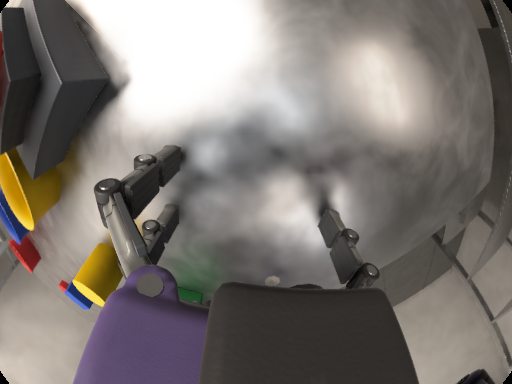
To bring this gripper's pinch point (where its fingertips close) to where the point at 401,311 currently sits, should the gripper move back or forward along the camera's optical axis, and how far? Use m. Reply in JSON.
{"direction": "forward", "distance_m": 1.917}

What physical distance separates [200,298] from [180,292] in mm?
29

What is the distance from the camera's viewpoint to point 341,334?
18mm

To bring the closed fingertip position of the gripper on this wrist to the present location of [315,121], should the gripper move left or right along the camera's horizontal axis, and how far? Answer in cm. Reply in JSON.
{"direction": "right", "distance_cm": 4.4}

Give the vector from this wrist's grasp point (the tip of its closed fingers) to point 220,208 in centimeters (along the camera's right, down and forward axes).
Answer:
(-2.8, 0.4, 0.4)

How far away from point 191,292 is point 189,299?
0.039 ft

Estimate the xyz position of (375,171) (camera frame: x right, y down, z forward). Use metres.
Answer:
(0.103, -0.018, 0.139)

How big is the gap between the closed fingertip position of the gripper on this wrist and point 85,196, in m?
0.20

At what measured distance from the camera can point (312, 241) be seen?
0.580ft

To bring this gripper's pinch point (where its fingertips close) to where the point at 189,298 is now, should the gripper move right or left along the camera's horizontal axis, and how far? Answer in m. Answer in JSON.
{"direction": "left", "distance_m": 0.087}

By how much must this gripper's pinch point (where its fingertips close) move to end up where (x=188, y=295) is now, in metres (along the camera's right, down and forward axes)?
(-0.089, 0.130, 0.064)

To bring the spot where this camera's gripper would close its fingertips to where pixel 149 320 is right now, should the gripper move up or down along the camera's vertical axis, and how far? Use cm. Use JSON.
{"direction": "down", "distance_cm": 1.8}

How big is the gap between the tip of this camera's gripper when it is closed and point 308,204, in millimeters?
47

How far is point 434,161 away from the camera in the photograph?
13.0 centimetres

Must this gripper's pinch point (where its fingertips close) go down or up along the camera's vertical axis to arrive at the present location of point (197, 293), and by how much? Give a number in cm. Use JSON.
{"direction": "down", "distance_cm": 12.9}

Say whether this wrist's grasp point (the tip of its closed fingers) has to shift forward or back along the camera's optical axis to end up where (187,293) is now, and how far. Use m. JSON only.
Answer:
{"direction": "forward", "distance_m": 0.066}

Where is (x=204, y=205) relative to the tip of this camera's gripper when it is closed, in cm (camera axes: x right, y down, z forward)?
(-4.1, 0.1, 0.3)

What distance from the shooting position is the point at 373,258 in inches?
7.69

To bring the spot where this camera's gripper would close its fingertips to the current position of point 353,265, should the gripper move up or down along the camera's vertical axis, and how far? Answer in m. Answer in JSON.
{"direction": "down", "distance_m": 0.036}

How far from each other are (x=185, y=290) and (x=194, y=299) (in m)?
0.02
